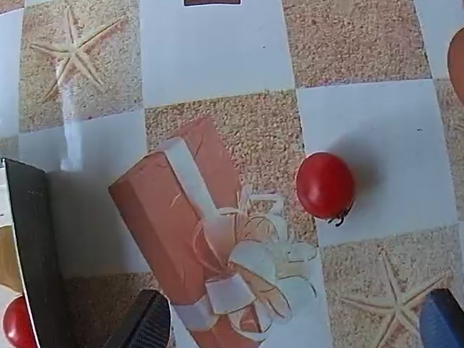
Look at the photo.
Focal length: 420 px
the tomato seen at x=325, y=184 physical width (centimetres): 2.3
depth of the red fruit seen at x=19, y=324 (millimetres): 130
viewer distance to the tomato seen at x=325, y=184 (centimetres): 14.8
